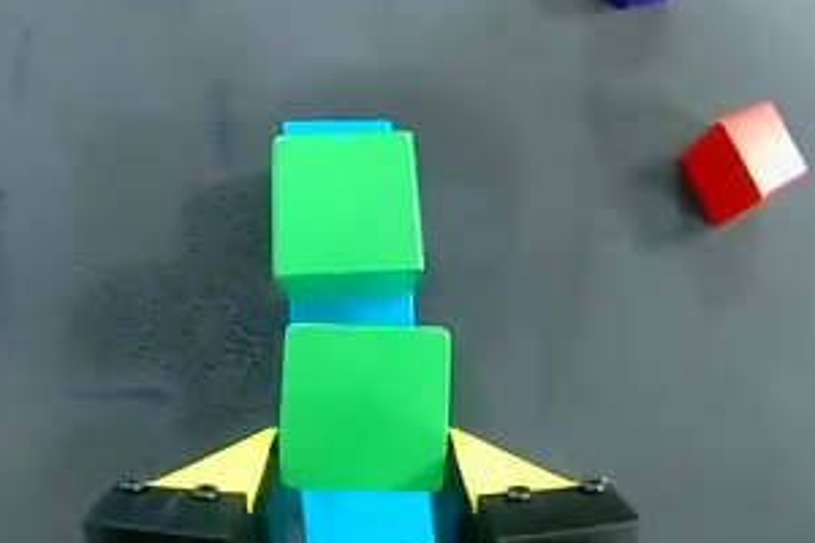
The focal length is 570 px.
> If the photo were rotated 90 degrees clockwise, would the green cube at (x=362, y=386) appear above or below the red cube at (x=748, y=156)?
above
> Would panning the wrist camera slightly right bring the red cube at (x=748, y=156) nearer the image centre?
yes
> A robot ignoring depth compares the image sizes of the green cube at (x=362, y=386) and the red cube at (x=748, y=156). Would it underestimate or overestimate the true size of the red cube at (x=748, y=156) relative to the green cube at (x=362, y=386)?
underestimate
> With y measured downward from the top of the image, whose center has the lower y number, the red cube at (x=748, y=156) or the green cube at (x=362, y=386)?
the red cube
